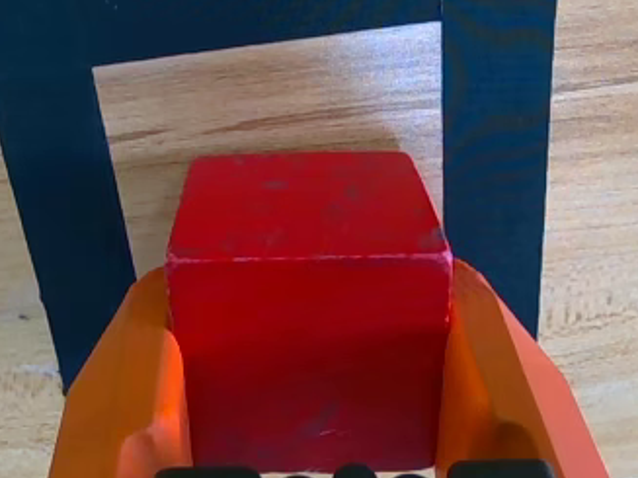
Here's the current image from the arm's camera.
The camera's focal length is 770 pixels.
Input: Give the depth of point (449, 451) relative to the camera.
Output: 115 mm
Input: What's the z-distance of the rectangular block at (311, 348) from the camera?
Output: 112 mm
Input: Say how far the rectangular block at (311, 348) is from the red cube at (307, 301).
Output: 8 mm
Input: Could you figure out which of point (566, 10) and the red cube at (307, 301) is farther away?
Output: Point (566, 10)
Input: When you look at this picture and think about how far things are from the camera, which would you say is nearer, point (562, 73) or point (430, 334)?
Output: Point (430, 334)
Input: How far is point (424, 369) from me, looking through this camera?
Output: 115 mm
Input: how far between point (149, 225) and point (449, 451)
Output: 70 mm
